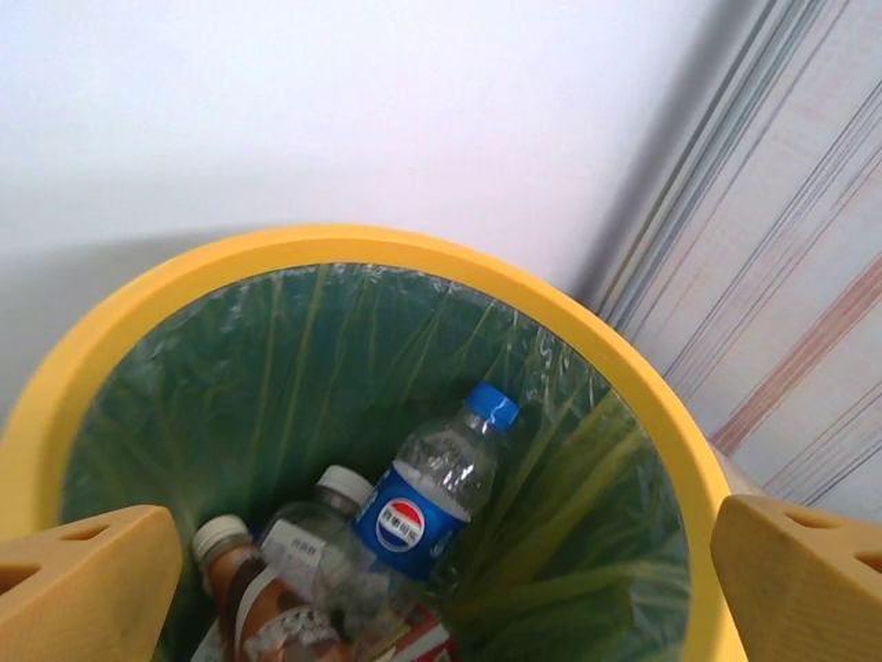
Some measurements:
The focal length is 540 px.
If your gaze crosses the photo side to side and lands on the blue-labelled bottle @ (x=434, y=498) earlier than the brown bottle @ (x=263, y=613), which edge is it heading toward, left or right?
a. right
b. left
b
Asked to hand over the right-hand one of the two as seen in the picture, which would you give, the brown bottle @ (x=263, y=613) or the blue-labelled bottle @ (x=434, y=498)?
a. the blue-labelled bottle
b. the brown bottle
a
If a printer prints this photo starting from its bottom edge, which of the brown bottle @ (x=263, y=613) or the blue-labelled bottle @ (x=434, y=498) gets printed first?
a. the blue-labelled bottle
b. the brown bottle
b
